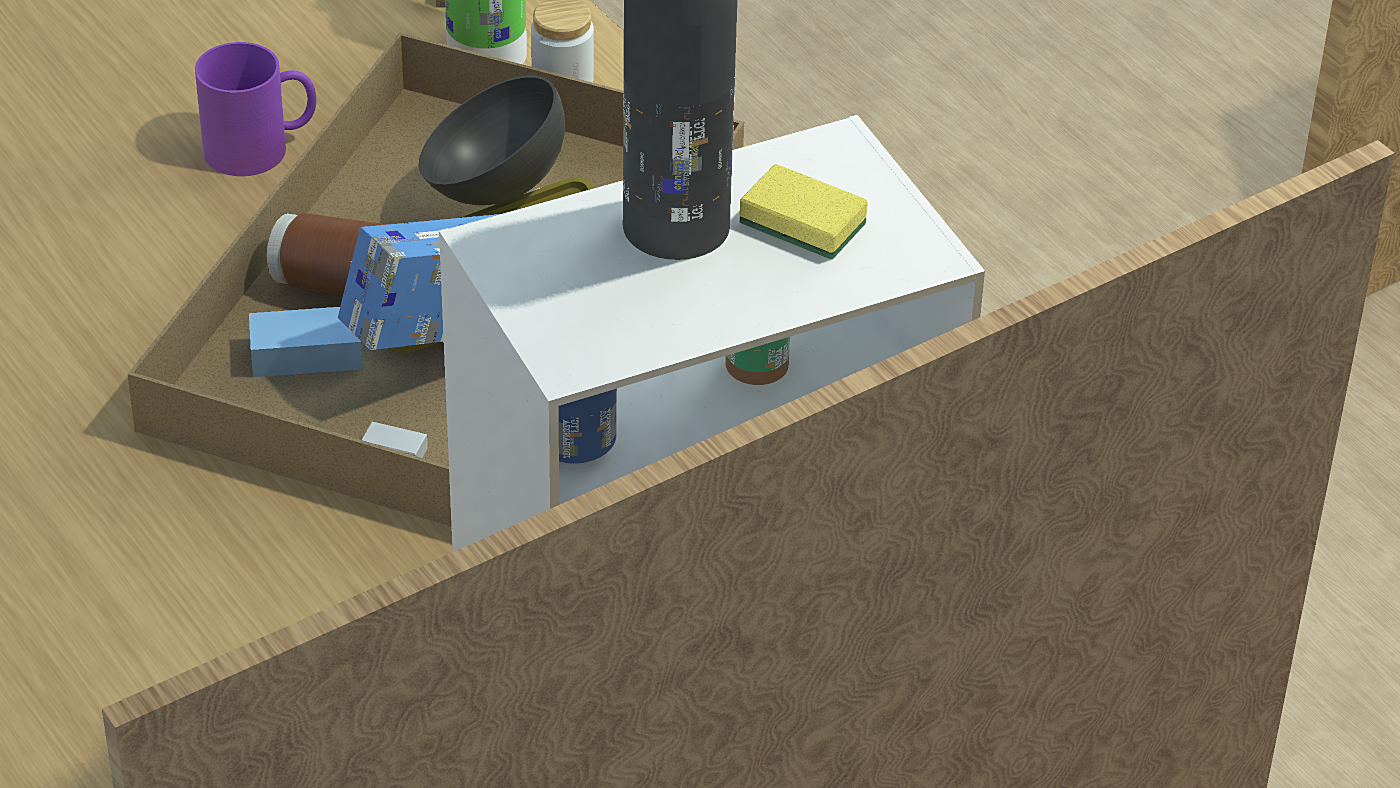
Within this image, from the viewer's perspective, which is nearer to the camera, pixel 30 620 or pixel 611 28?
pixel 30 620

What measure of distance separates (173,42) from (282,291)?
45.5 cm

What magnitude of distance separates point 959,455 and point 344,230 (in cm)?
95.6

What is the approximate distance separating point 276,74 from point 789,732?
1.136 m

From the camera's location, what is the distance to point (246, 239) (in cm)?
337.2

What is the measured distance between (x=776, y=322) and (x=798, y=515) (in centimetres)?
20.3

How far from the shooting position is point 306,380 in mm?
3308

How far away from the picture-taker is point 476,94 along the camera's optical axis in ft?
11.432

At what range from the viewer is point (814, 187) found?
2.745 m

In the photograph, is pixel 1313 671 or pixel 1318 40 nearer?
pixel 1313 671

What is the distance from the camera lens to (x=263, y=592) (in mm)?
3096

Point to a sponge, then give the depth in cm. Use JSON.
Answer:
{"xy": [803, 211], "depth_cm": 272.1}

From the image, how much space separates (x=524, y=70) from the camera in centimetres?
357.9

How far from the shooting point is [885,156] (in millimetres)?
2818

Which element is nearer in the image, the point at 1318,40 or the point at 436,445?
the point at 436,445

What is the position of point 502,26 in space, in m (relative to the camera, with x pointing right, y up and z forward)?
(-0.215, 0.400, 3.644)

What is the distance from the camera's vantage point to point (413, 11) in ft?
12.382

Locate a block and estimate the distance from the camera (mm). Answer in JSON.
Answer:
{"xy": [302, 343], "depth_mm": 3294}

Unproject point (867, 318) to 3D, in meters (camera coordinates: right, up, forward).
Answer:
(0.145, 0.065, 2.905)
